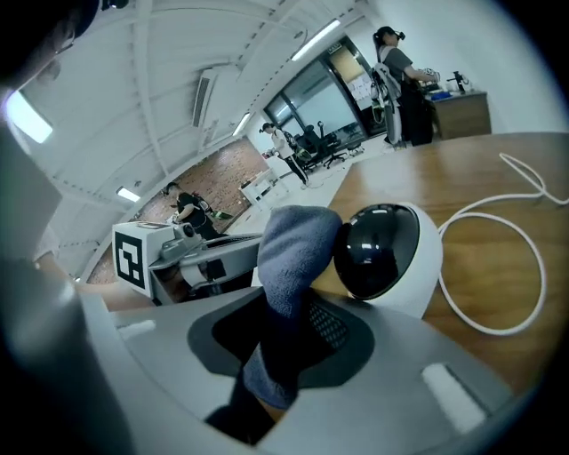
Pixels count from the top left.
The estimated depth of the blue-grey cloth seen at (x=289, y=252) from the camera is 0.09 m.
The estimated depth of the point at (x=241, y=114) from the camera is 3.45 m.
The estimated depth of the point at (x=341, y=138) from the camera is 3.39 m.
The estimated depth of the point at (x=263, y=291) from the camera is 0.08 m.
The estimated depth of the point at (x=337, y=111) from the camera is 2.90 m.
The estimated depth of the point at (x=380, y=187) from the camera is 0.25 m.
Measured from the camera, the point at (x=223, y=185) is 4.42 m away.
